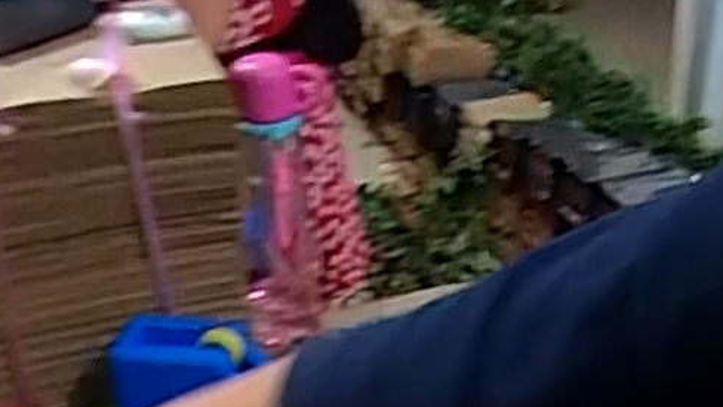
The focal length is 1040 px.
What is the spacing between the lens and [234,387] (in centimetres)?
33.4

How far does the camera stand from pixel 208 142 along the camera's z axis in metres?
0.85

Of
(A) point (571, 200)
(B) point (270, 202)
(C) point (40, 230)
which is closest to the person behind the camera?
(C) point (40, 230)

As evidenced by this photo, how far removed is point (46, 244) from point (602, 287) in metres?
0.67

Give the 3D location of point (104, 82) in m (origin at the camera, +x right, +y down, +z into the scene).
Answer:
(-0.198, -0.093, 0.806)

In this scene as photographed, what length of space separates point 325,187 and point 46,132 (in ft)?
3.30

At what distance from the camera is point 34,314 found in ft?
2.87

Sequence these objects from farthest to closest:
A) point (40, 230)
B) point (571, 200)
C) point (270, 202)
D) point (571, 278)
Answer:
1. point (571, 200)
2. point (270, 202)
3. point (40, 230)
4. point (571, 278)

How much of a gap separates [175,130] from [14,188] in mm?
133

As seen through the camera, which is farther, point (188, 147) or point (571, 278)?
point (188, 147)

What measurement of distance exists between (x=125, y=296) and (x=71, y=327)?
52mm

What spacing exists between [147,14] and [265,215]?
22.6cm

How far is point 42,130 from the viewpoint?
2.649ft

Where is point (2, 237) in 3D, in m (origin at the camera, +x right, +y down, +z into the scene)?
(-0.285, 0.027, 0.830)

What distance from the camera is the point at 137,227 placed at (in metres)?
0.87

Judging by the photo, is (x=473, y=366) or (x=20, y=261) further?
(x=20, y=261)

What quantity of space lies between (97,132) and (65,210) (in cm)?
7.1

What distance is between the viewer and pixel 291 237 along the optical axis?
1.01 metres

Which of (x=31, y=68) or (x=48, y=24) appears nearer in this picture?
(x=31, y=68)

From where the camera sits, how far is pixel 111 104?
31.97 inches

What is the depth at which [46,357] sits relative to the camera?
896 millimetres

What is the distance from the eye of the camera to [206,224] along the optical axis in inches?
34.98

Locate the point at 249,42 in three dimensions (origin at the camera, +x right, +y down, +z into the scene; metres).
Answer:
(-0.178, -0.256, 1.666)
